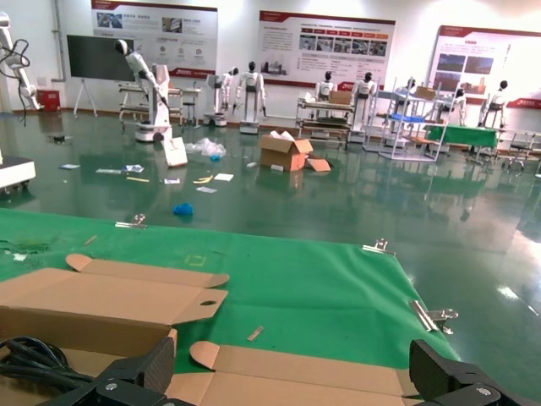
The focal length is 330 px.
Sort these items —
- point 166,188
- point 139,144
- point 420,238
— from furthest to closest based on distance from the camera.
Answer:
point 139,144, point 166,188, point 420,238

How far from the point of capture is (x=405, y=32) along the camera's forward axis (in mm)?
5931

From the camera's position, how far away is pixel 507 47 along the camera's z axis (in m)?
5.78

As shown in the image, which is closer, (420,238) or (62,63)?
(420,238)

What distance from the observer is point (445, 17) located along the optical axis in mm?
5800

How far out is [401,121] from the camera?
5528 millimetres

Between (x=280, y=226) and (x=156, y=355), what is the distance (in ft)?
8.64

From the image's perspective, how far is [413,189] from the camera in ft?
13.53

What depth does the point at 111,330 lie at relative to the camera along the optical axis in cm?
41.3

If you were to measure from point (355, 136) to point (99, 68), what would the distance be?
5154 mm

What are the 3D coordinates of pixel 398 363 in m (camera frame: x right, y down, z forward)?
(0.172, 0.216, 0.449)

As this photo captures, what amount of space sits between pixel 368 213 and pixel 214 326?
9.638 feet

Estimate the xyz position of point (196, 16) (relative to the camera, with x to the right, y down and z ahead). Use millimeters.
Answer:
(-1407, -3504, 6098)

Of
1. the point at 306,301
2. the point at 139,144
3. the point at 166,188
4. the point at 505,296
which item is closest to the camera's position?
the point at 306,301

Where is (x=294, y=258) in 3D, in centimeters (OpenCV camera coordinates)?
(4.8, 11.4, 71.1)

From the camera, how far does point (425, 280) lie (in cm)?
215.5

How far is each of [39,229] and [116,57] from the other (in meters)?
6.74

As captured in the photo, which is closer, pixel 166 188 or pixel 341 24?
pixel 166 188

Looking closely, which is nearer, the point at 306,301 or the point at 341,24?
the point at 306,301

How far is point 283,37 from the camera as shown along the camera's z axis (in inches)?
241.53

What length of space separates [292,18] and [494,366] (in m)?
6.22

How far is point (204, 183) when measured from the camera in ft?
11.76

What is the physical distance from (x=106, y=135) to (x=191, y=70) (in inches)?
84.98
